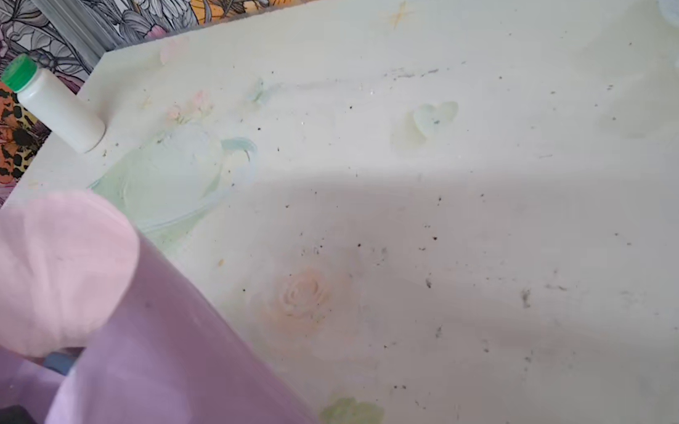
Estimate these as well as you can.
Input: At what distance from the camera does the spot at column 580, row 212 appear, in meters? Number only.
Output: 0.25
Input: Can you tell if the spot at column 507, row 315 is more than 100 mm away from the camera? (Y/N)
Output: Y
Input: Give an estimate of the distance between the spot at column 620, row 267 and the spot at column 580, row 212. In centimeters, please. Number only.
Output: 4
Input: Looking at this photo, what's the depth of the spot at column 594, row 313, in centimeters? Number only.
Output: 21
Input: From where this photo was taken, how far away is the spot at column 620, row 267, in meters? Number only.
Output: 0.22
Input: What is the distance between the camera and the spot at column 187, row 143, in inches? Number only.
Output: 18
